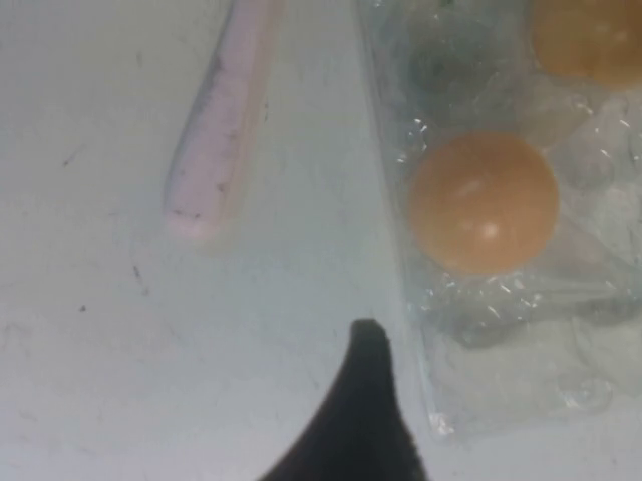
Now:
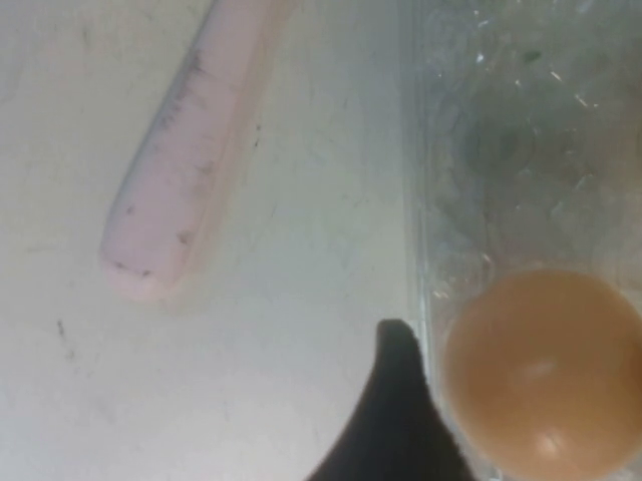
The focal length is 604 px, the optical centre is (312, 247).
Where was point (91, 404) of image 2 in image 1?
[164, 326]
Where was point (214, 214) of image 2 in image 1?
[241, 171]
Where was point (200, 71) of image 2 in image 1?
[221, 70]
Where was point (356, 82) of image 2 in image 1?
[331, 65]
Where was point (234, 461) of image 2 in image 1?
[274, 360]
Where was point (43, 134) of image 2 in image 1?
[115, 129]
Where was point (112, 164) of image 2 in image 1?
[165, 144]
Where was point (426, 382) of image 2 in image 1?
on the gripper
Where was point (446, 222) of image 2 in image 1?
[409, 156]
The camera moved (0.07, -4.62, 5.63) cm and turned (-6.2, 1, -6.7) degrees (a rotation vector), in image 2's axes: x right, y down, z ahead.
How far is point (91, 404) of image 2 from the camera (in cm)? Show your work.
Same point in image 1: (164, 326)
Lens distortion: small
With the camera's turn undone = (164, 326) rotated by (6.2, -1, 6.7) degrees = (149, 242)
Disparity in y = 242 - 404 = -162 px
Pixels from centre = 242 - 247 = -5 px
Depth = (focal length * move down - pixels from centre * move ahead) / disparity = (604 * (-4.62) - (-5) * 5.63) / (-162) = (-2790.48 - (-28.15)) / (-162) = -2762.33 / (-162) = 17.1 cm
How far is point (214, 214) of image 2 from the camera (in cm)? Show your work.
Same point in image 1: (241, 171)
Lens distortion: small
With the camera's turn undone = (241, 171) rotated by (6.2, -1, 6.7) degrees = (242, 95)
Disparity in y = 95 - 214 = -119 px
Pixels from centre = 95 - 247 = -152 px
Depth = (focal length * move down - pixels from centre * move ahead) / disparity = (604 * (-4.62) - (-152) * 5.63) / (-119) = (-2790.48 - (-855.76)) / (-119) = -1934.72 / (-119) = 16.3 cm
